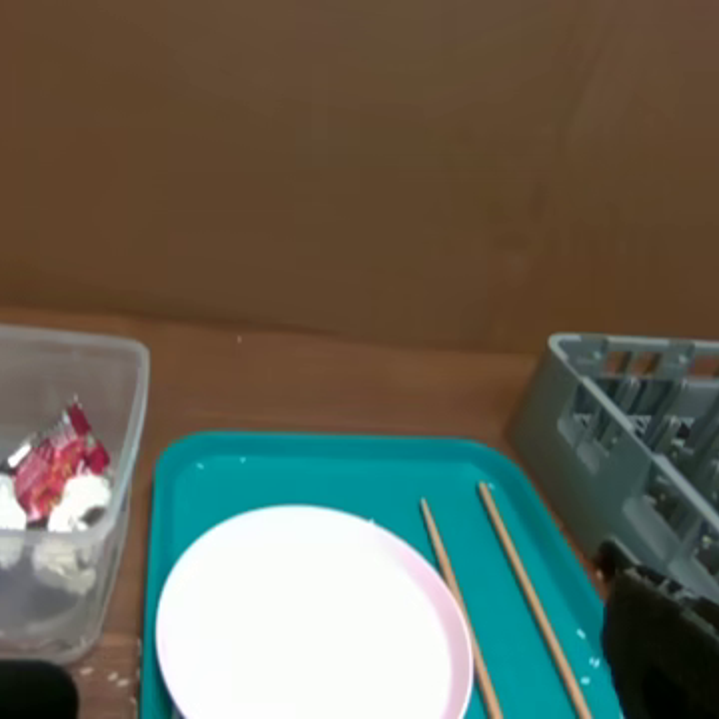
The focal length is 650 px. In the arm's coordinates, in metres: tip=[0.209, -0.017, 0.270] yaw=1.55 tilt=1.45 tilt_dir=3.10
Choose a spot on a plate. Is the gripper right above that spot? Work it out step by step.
Plate: pixel (310, 628)
Going straight down, the gripper lands: below the image
Error right in the image: about 0.057 m
Error up in the image: about 0.184 m
Image right, in the arm's axes = (cos(yaw), sin(yaw)) = (cos(1.55), sin(1.55)) = (0.021, 1.000)
Image up, in the arm's axes = (-sin(yaw), cos(yaw)) = (-1.000, 0.021)
Move = error right * image right + error up * image up = 0.057 * (0.021, 1.000) + 0.184 * (-1.000, 0.021) = (-0.183, 0.061) m
New position = tip + move = (0.209, -0.017) + (-0.183, 0.061) = (0.026, 0.044) m
Distance to move = sqrt((-0.183)^2 + 0.061^2) = 0.193 m
Lined up (within 0.02 m)? 0.193 >= 0.02, so no
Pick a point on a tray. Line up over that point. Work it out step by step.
Tray: pixel (226, 472)
Going straight down, the gripper lands: below the image
Error right in the image: about -0.008 m
Error up in the image: about 0.318 m
Image right, in the arm's axes = (cos(yaw), sin(yaw)) = (cos(1.55), sin(1.55)) = (0.021, 1.000)
Image up, in the arm's axes = (-sin(yaw), cos(yaw)) = (-1.000, 0.021)
Move = error right * image right + error up * image up = -0.008 * (0.021, 1.000) + 0.318 * (-1.000, 0.021) = (-0.318, -0.001) m
New position = tip + move = (0.209, -0.017) + (-0.318, -0.001) = (-0.109, -0.018) m
Distance to move = sqrt((-0.318)^2 + (-0.001)^2) = 0.318 m
Lined up already (within 0.02 m)? 0.318 >= 0.02, so no
